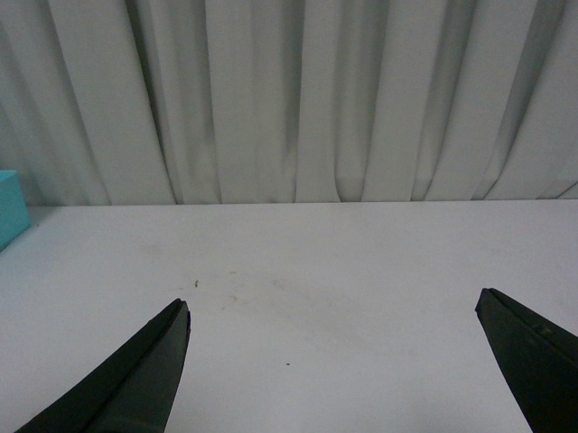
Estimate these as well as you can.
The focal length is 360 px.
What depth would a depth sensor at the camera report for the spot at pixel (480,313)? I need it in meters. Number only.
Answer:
0.102
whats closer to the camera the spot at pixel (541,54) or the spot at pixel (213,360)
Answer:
spot at pixel (213,360)
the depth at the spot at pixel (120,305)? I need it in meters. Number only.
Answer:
0.464
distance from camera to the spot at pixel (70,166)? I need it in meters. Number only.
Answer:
0.622
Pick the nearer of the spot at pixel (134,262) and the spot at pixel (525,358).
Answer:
spot at pixel (525,358)
